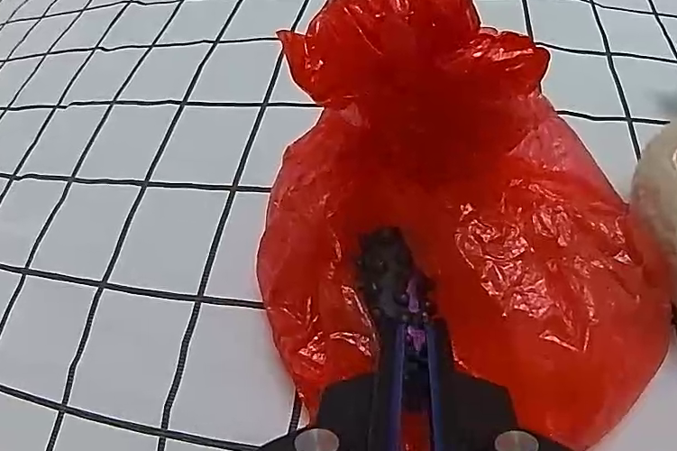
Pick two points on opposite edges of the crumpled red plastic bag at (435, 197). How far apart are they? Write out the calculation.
Physical size ~ 10.0 cm
Endpoints: (273, 182), (633, 216)
Size in the image = sqrt((633 - 273)**2 + (216 - 182)**2) = 362 px
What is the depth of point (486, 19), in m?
0.266
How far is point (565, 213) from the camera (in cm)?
13.5
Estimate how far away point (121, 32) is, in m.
0.270
